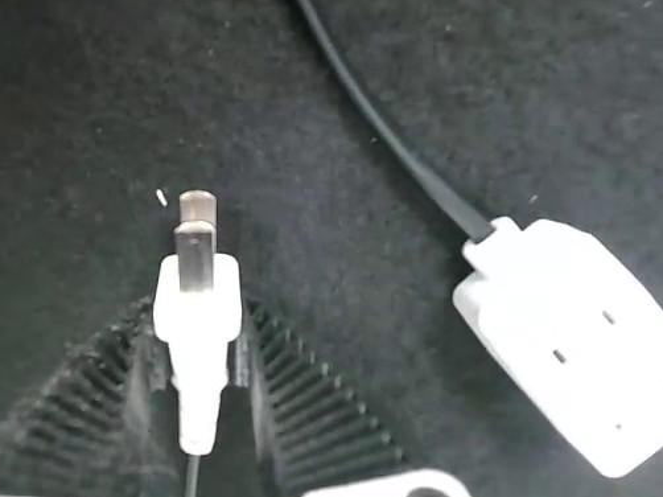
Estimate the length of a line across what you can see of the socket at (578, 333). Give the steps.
True size: about 3.0 cm
Edges: (519, 385), (639, 281)
Apparent size = sqrt((639 - 519)^2 + (385 - 281)^2) = 159 px
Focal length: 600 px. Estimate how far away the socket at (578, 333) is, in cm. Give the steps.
Distance from the camera = focal length * true size / apparent size = 600 * 3.0 / 159 = 11.3 cm
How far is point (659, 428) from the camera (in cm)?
12.1
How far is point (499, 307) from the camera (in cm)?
12.0
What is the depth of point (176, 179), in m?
0.121
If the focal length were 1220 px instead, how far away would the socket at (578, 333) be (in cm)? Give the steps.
Distance from the camera = focal length * true size / apparent size = 1220 * 3.0 / 159 = 23.0 cm
